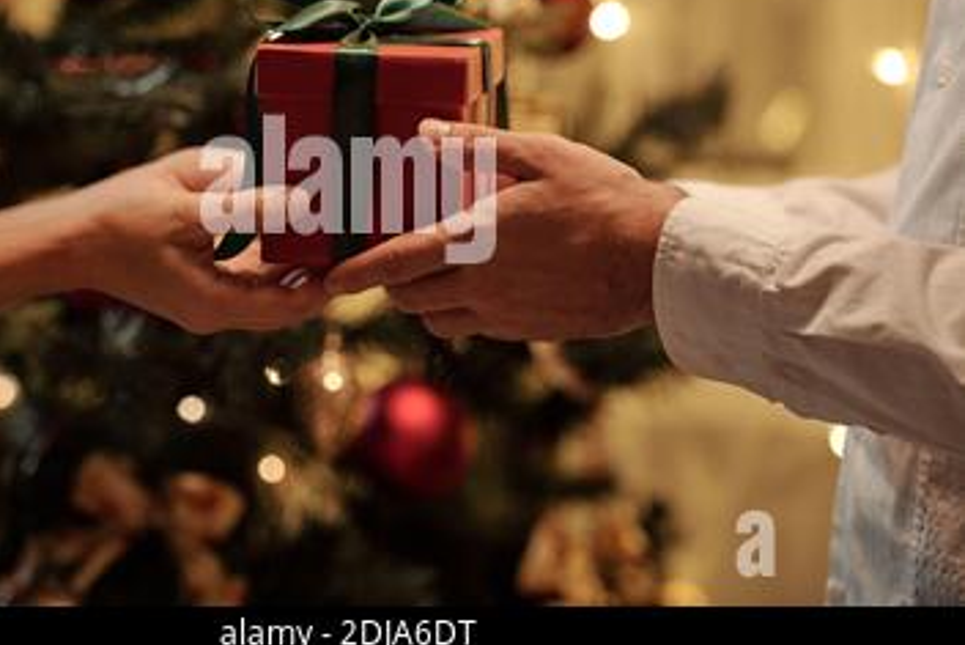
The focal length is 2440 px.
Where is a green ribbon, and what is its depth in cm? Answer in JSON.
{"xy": [352, 59], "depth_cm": 119.6}
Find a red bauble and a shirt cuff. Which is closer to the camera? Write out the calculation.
Red bauble: pixel (415, 440), depth: about 160.2 cm
Shirt cuff: pixel (719, 289), depth: about 118.4 cm
Depths: 118.4 < 160.2
Closer: shirt cuff
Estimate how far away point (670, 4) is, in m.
2.14
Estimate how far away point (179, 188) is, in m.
1.27
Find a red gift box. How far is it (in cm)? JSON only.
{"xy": [396, 111], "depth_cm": 120.0}
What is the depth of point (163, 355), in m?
1.57
